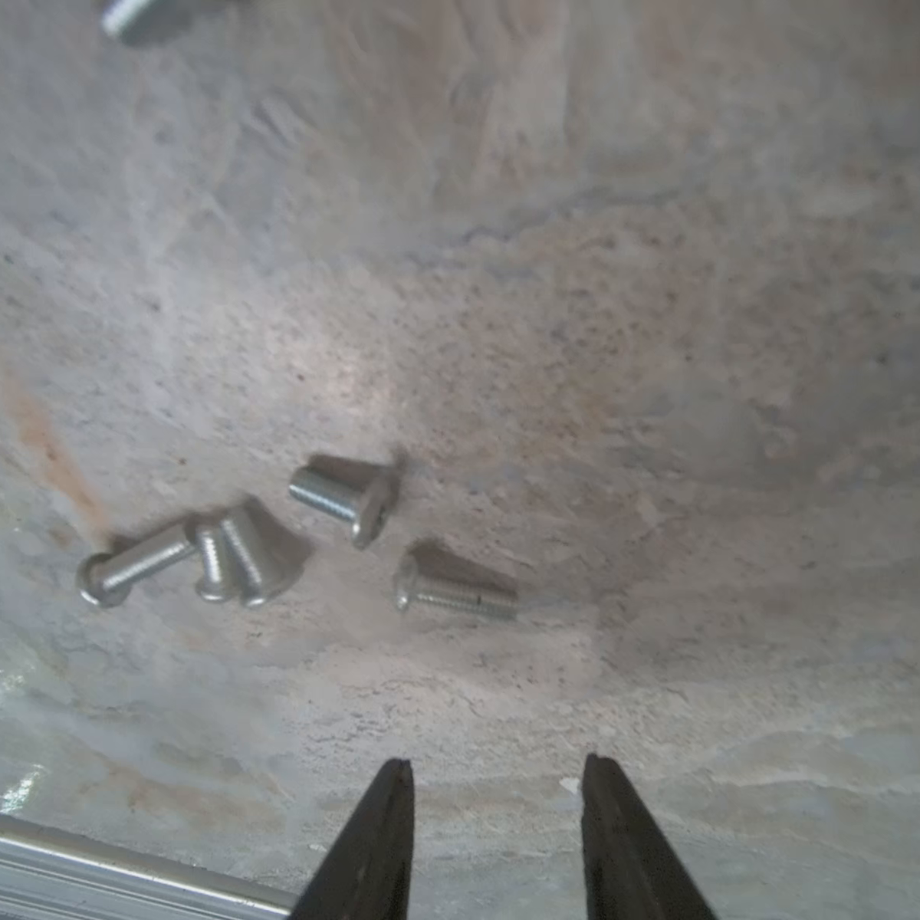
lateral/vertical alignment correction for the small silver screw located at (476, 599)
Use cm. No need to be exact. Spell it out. Left zero centimetres, up three centimetres
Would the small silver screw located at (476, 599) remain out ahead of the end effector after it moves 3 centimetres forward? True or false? False
